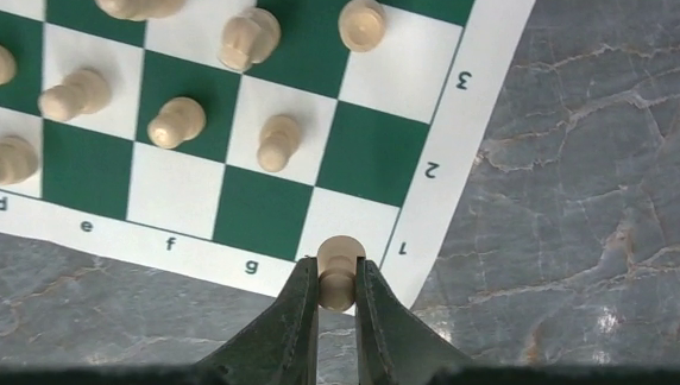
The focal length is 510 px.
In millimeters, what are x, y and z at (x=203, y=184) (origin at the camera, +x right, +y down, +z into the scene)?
(-56, -3, 212)

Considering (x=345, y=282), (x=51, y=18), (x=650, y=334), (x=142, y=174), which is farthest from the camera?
(x=650, y=334)

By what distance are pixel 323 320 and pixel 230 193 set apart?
0.07 meters

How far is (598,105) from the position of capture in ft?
0.64

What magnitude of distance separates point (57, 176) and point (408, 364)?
19.0 centimetres

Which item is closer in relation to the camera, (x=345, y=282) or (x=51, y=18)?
(x=345, y=282)

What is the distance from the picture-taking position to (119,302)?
0.782 ft

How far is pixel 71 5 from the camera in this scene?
0.611 feet

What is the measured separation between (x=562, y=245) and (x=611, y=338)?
5.9cm

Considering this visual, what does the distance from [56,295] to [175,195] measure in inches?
3.25

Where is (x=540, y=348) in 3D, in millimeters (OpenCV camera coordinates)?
(96, 75, 241)

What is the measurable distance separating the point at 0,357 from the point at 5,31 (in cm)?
16.3

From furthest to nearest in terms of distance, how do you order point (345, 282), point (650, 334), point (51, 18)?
point (650, 334) → point (51, 18) → point (345, 282)

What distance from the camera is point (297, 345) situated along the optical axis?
0.280ft

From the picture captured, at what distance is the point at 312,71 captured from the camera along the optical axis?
7.59 inches

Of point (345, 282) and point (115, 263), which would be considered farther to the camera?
point (115, 263)

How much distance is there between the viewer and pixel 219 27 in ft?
0.61

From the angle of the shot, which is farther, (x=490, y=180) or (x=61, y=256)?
(x=61, y=256)

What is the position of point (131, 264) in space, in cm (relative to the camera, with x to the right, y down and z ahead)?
(-9.4, 3.3, 23.0)

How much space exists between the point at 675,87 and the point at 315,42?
5.36 inches

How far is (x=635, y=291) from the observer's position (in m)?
0.23

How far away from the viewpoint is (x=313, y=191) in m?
0.21

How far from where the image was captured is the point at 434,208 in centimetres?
21.3
